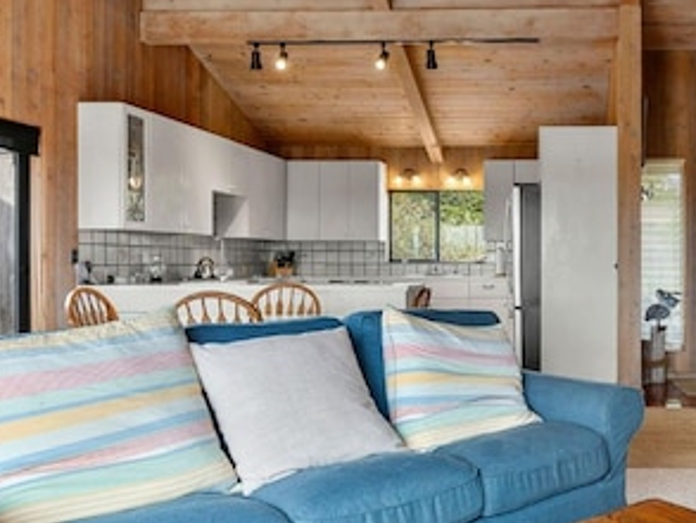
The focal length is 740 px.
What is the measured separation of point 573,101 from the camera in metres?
6.75

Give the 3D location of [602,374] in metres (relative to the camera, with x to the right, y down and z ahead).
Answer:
(1.81, 0.80, 5.03)

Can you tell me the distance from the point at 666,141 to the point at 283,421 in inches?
198

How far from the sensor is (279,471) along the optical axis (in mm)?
2031

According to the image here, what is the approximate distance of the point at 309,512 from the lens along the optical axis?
1.78 metres

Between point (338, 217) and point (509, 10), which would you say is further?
point (338, 217)

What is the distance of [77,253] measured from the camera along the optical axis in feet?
17.3

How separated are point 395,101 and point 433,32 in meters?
1.70

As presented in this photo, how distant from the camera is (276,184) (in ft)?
24.8

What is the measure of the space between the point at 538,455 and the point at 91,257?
3992mm

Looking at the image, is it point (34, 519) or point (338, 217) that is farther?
point (338, 217)

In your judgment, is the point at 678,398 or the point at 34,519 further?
the point at 678,398

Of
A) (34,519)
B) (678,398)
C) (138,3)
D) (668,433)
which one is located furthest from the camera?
(138,3)

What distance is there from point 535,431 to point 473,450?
28cm

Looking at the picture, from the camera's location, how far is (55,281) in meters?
5.09

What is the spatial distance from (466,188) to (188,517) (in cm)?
651

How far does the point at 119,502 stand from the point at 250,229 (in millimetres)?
5221

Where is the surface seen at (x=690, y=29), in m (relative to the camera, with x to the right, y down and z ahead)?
(2.78, -1.89, 5.62)

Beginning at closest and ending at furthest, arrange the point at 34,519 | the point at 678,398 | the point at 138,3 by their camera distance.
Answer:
the point at 34,519
the point at 678,398
the point at 138,3

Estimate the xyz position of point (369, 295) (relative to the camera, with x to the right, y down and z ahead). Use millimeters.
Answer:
(164, 223, 4872)

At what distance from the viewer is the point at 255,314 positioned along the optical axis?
3752 mm

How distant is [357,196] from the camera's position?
24.8 ft

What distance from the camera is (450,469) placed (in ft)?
6.61
